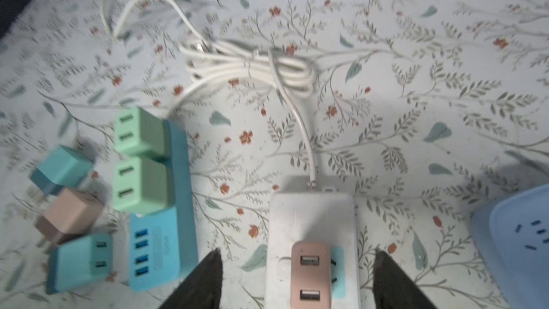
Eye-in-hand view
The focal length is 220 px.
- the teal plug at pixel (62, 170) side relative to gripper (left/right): left
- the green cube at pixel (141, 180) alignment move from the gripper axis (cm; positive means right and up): [-12.8, -2.7]
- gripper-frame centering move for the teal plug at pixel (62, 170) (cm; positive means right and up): [-26.9, -6.1]
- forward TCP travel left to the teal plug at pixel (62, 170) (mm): 153
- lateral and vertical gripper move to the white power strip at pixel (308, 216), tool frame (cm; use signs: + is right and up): [1.1, -6.3]
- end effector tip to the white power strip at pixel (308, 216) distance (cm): 10.7
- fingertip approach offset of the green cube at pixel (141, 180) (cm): 9.0
